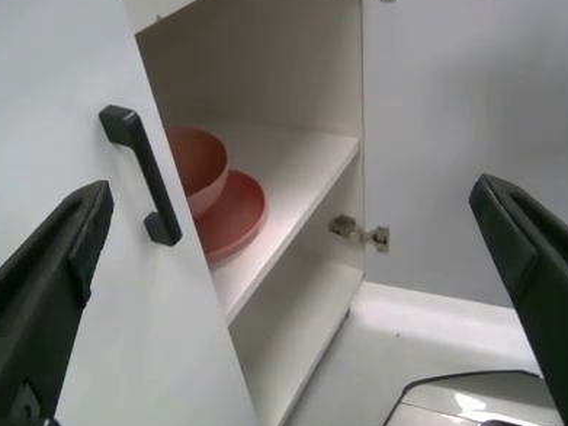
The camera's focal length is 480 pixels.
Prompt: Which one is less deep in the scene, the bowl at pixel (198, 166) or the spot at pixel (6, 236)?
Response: The spot at pixel (6, 236).

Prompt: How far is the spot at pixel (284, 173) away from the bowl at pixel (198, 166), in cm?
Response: Approximately 12.1 centimetres.

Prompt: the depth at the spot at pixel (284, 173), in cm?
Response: Approximately 66.1 centimetres.

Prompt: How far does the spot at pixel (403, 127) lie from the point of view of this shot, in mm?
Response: Approximately 672 millimetres.

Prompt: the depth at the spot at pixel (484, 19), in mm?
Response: Approximately 561 millimetres.

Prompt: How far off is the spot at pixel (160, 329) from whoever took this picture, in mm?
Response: Approximately 361 millimetres.

